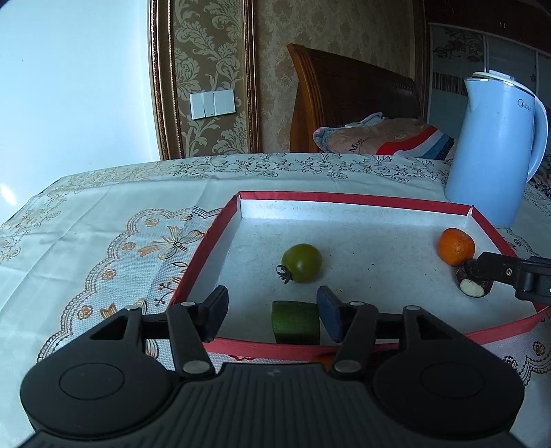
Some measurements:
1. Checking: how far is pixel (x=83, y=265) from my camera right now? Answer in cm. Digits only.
23.8
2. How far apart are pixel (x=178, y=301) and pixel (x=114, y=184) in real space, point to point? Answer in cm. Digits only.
39.2
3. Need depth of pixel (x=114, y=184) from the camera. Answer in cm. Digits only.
43.7
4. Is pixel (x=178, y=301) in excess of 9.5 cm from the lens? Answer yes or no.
yes
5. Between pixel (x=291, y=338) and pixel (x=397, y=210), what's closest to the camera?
pixel (x=291, y=338)
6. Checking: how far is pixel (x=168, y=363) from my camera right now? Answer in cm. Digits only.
15.4
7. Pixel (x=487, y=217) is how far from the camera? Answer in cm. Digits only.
29.6
